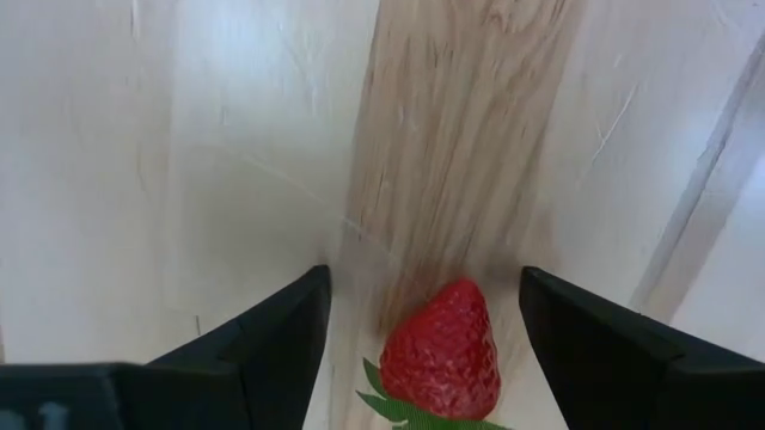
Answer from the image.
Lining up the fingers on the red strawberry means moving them 0 centimeters to the right and 1 centimeter down.
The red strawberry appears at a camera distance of 10 centimeters.
